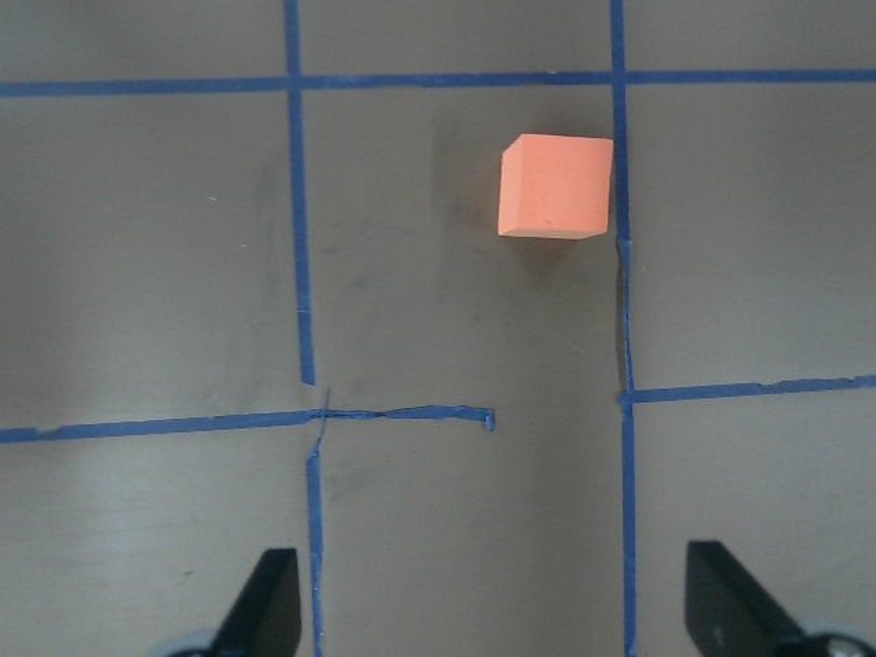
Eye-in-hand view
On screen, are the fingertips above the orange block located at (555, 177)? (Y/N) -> N.
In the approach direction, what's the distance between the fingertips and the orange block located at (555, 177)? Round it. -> ~26 cm.
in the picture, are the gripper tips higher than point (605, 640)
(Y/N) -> Y.
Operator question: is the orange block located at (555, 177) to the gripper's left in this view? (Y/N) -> N.
